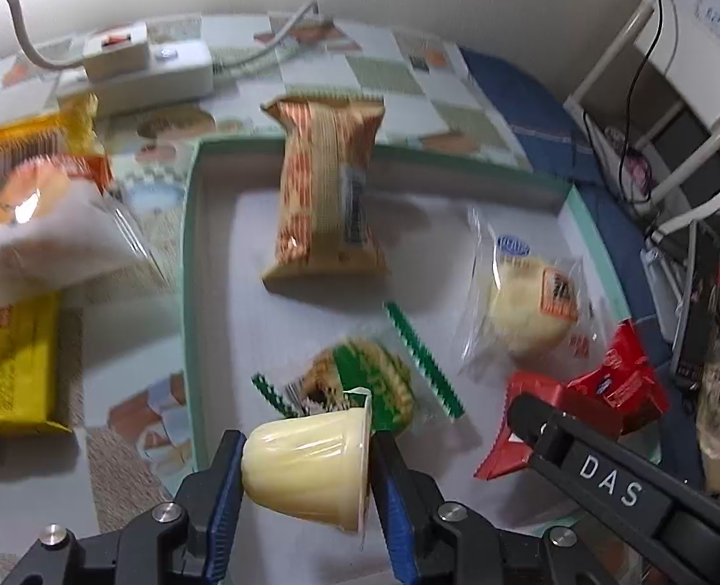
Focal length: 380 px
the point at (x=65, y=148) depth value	6 inches
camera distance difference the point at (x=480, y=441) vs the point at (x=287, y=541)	2 inches
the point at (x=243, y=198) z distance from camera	8 inches
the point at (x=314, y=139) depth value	6 inches
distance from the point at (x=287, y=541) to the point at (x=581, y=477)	5 inches
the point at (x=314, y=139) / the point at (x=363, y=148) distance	1 inch
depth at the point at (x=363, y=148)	7 inches
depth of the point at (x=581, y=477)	3 inches
